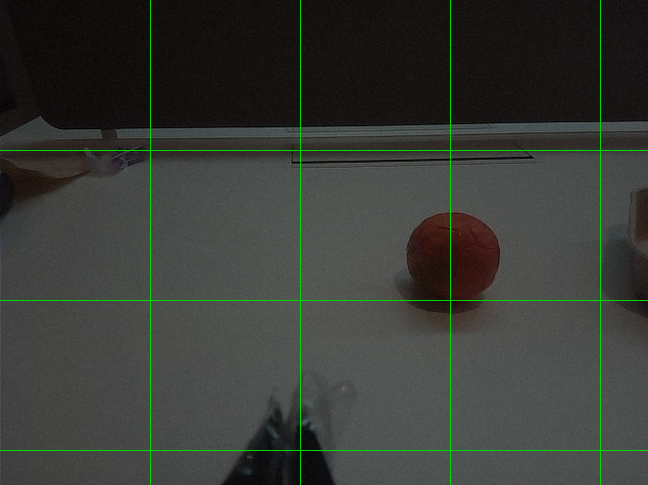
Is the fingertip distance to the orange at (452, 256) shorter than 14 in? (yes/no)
yes
